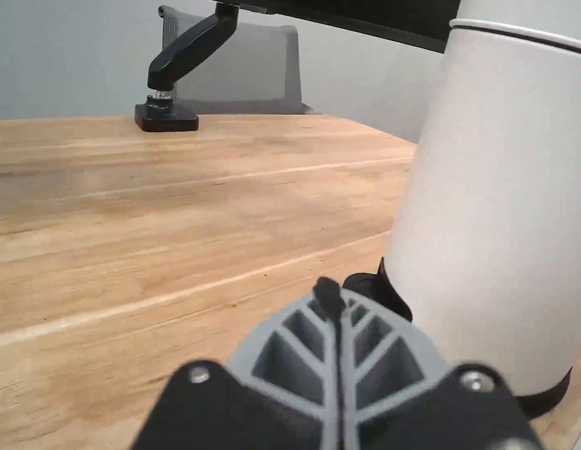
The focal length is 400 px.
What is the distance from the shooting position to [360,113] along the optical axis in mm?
2467

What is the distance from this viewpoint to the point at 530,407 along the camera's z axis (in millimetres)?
248

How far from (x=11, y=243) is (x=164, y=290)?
0.150 metres

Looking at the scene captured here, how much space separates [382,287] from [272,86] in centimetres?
106.7

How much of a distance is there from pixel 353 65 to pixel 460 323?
230.4cm

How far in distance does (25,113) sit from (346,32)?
1679 mm

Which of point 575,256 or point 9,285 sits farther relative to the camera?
point 9,285

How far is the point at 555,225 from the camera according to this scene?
192 mm

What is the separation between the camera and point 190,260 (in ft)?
1.198

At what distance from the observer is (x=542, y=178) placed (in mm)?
187

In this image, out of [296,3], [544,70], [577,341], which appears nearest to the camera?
[544,70]

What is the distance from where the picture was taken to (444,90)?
0.765ft

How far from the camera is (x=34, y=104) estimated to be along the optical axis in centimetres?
167.3

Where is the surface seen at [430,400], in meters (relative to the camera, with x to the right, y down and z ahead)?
(0.025, 0.033, 0.071)

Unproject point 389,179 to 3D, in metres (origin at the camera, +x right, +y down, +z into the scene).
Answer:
(0.163, -0.075, 0.644)

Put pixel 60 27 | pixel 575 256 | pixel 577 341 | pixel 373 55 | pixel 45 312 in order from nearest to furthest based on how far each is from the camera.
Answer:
pixel 575 256, pixel 577 341, pixel 45 312, pixel 60 27, pixel 373 55

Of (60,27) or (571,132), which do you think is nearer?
(571,132)

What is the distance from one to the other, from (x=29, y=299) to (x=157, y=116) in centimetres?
44.6

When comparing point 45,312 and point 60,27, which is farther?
point 60,27

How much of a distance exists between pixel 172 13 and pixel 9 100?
3.749 feet

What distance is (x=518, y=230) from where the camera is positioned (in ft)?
0.668

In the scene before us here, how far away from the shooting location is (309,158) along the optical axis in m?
0.670

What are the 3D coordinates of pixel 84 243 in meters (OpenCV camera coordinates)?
(-0.186, 0.018, 0.362)
